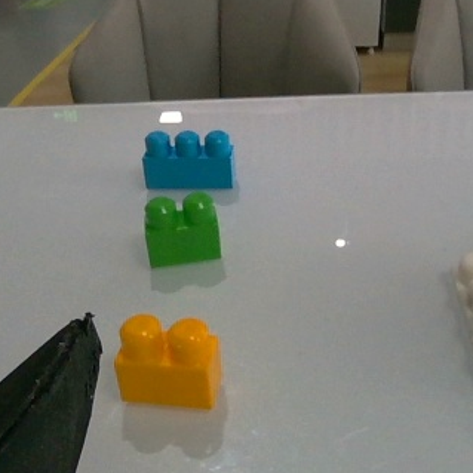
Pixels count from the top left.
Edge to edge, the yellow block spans 6.9 centimeters.
